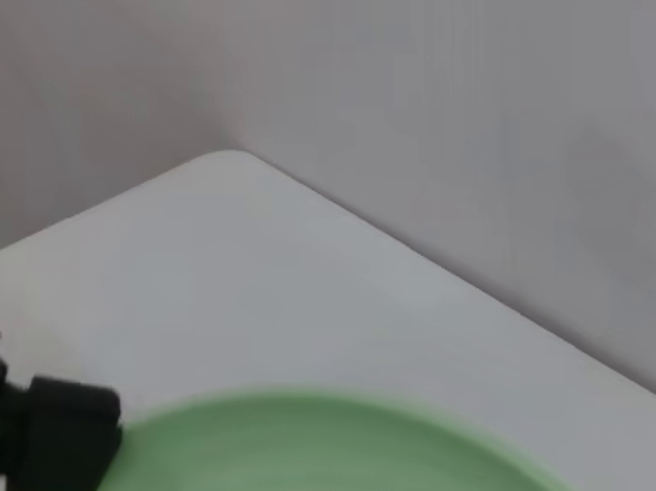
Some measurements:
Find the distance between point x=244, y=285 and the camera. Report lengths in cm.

Point x=244, y=285 sits about 61.6 centimeters away.

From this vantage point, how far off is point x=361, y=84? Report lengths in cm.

56.6 centimeters or so.

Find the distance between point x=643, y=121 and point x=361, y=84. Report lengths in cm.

18.4 centimeters or so.

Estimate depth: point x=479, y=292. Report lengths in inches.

Depth: 22.9 inches.

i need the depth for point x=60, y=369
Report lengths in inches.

Its depth is about 22.6 inches.

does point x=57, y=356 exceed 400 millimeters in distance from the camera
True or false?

True

